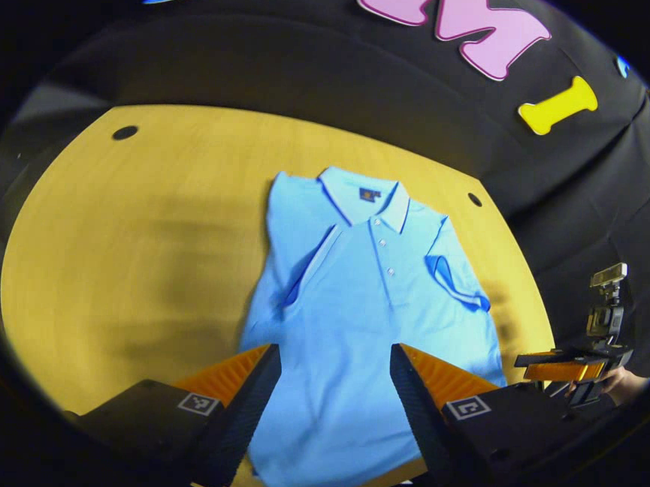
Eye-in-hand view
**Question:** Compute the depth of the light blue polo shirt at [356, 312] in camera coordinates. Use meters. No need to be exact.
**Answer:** Somewhere near 0.26 meters.

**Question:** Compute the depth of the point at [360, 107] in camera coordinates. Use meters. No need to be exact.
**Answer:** Somewhere near 0.41 meters.

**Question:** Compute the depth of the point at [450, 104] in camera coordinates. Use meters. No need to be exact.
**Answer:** Somewhere near 0.37 meters.

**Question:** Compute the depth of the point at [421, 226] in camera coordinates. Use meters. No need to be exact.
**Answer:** Somewhere near 0.39 meters.

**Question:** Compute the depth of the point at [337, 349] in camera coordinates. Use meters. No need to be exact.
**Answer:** Somewhere near 0.23 meters.

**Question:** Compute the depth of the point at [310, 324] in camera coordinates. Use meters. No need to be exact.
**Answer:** Somewhere near 0.24 meters.

